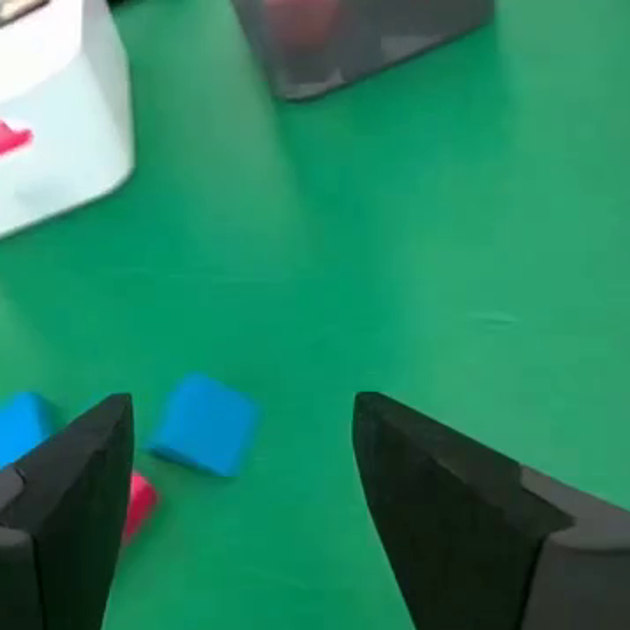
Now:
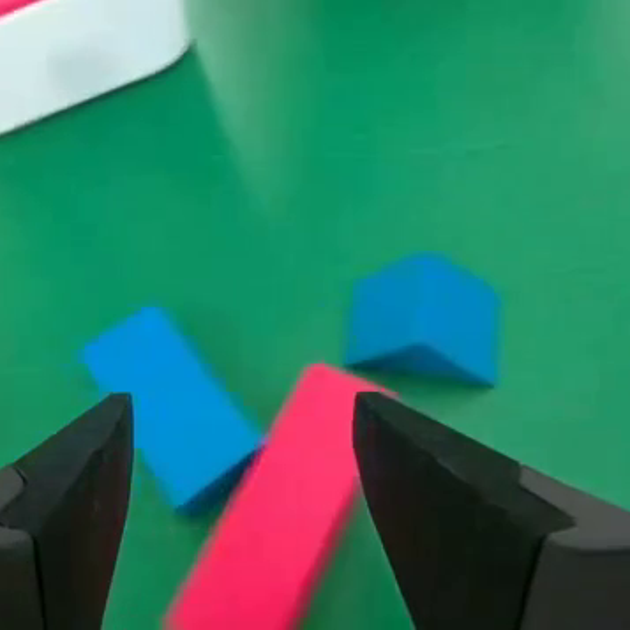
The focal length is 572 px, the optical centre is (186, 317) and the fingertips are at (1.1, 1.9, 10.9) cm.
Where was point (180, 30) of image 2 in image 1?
[120, 166]
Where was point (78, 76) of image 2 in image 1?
[39, 201]
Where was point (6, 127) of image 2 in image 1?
out of view
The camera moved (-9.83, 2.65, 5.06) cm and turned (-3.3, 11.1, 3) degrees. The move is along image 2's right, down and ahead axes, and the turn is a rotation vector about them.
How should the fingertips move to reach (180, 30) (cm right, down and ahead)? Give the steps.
Same point in image 1: (120, 166)
Lens distortion: small
Corrected for the turn = (120, 166) rotated by (3.3, -11.1, -3) degrees = (-8, 129)
Disparity in x = -8 - 180 = -188 px
Pixels from centre = -8 - 186 = -194 px
Depth = (focal length * move right - pixels from centre * move ahead) / disparity = (572 * (-9.83) - (-194) * 5.06) / (-188) = (-5622.76 - (-981.64)) / (-188) = -4641.12 / (-188) = 24.7 cm
Right of the camera = (x - centre x) * depth / focal length = (180 - 186) * 24.7 / 572 = -0.3 cm
Down from the camera = (y - centre y) * depth / focal length = (30 - 317) * 24.7 / 572 = -12.4 cm
Offset = (right, down, depth) - fingertips = (-0.3, -12.4, 24.7) - (1.1, 1.9, 10.9) = (-1.4, -14.3, 13.8) cm
Between the fingers? no
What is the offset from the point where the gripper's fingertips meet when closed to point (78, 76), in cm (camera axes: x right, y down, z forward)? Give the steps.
Same point in image 1: (39, 201)
Lens distortion: small
Corrected for the turn = (39, 201) rotated by (3.3, -11.1, -3) degrees = (-98, 168)
Disparity in x = -98 - 78 = -176 px
Pixels from centre = -98 - 186 = -284 px
Depth = (focal length * move right - pixels from centre * move ahead) / disparity = (572 * (-9.83) - (-284) * 5.06) / (-176) = (-5622.76 - (-1437.04)) / (-176) = -4185.72 / (-176) = 23.8 cm
Right of the camera = (x - centre x) * depth / focal length = (78 - 186) * 23.8 / 572 = -4.5 cm
Down from the camera = (y - centre y) * depth / focal length = (76 - 317) * 23.8 / 572 = -10.0 cm
Offset = (right, down, depth) - fingertips = (-4.5, -10.0, 23.8) - (1.1, 1.9, 10.9) = (-5.6, -11.9, 12.9) cm
Between the fingers? no
